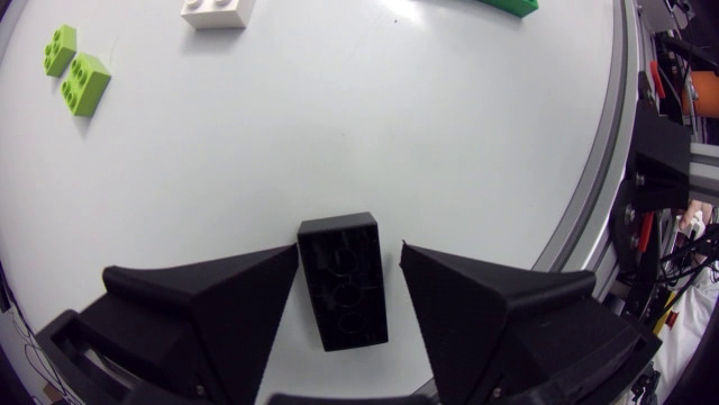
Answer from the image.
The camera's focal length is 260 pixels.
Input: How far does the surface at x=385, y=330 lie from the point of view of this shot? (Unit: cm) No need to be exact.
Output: 10 cm
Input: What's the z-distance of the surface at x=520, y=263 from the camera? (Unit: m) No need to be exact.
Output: 0.13 m
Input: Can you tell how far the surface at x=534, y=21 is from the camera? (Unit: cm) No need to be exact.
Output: 11 cm
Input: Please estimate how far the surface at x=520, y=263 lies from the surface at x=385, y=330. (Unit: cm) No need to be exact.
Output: 10 cm
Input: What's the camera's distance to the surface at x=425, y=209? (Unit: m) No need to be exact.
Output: 0.12 m
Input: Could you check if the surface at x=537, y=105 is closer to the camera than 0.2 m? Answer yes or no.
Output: yes
